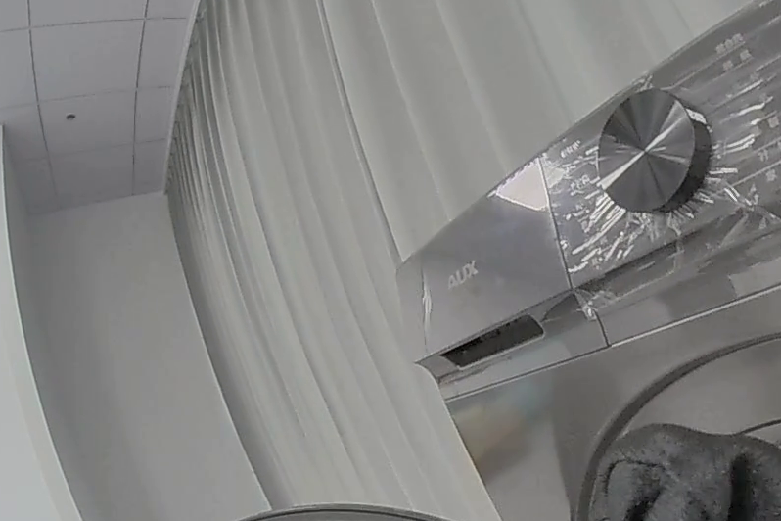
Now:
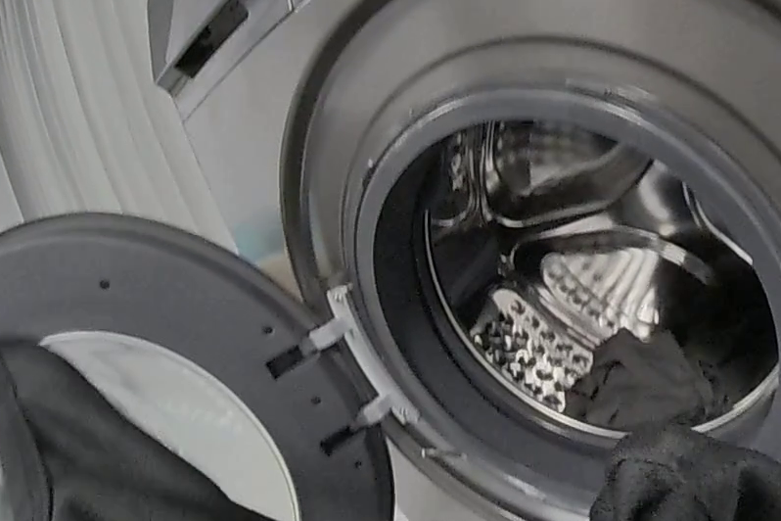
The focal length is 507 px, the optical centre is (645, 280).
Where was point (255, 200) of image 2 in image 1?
[536, 497]
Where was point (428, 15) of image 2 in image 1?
out of view
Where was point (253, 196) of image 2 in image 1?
[534, 493]
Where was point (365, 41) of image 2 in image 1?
[699, 391]
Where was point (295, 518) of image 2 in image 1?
out of view
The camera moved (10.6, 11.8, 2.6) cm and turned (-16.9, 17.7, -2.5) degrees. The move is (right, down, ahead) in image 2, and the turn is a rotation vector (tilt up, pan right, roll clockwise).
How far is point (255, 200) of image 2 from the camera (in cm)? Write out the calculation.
Same point in image 1: (536, 497)
Lens distortion: too large to triangulate
Depth by eye ≈ 35.2 cm
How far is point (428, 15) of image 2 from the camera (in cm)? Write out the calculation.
Same point in image 1: out of view, so can't triangulate
Depth by eye ≈ 24.2 cm
